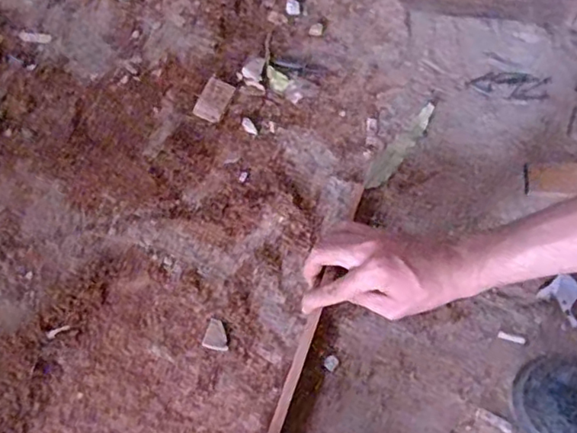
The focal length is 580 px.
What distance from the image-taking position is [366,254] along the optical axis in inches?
19.80

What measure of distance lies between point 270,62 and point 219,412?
0.374 meters

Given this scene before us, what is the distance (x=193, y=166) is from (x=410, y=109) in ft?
0.800

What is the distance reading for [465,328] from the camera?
0.557 meters

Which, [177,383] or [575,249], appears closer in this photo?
[575,249]

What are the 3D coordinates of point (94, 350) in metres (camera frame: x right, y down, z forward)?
(-0.183, 0.127, 0.551)

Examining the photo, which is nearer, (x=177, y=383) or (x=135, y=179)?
(x=177, y=383)

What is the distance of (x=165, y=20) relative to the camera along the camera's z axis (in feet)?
2.219

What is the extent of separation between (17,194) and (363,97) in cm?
38.5

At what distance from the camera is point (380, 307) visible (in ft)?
1.687

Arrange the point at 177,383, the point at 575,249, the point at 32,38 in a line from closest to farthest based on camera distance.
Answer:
the point at 575,249, the point at 177,383, the point at 32,38

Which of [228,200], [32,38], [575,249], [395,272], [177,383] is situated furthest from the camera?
[32,38]

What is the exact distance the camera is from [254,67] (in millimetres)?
646

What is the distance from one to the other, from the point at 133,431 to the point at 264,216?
0.776 feet

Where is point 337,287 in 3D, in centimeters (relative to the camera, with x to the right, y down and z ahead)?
(4.3, 6.3, 51.4)

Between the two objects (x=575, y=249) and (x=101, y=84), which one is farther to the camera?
(x=101, y=84)

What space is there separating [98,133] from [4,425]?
29.9cm

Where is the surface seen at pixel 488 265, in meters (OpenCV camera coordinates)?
(0.163, 0.040, 0.473)

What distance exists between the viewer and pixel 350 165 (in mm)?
615

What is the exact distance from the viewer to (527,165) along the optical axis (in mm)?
609

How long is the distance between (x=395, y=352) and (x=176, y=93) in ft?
1.180

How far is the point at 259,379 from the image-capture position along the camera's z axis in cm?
54.4

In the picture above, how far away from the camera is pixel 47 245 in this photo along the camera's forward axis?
588 millimetres
